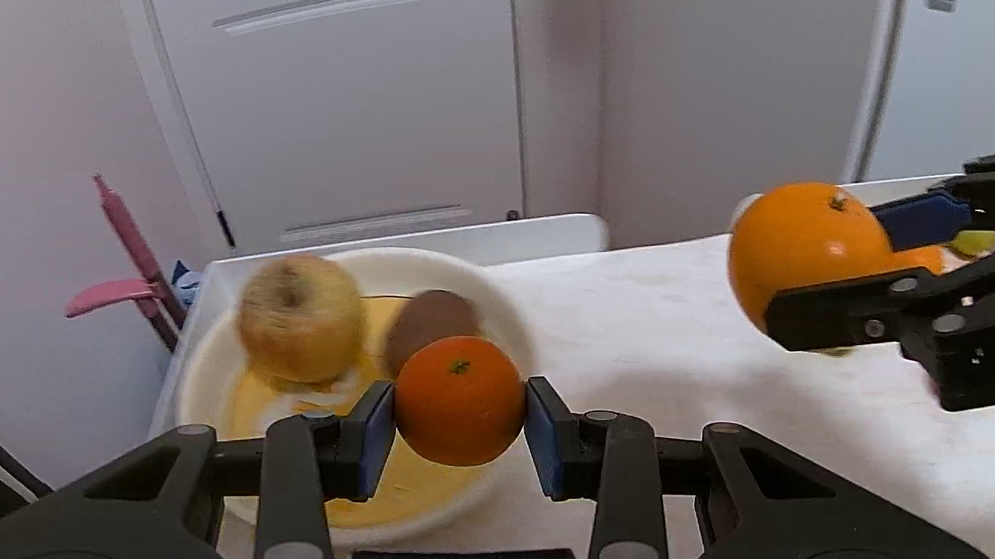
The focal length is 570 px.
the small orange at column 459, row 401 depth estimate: 5.2 inches
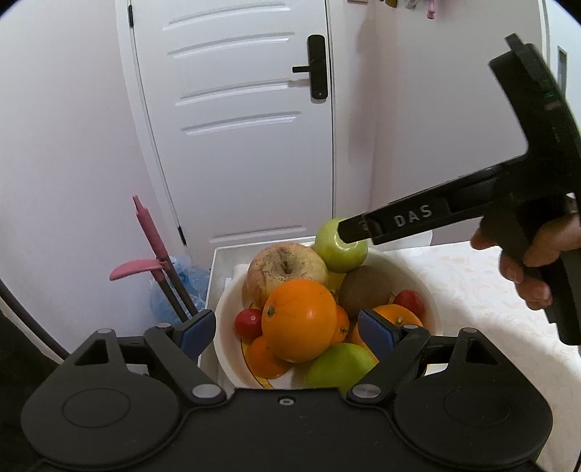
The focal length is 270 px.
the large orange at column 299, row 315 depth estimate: 6.5 inches
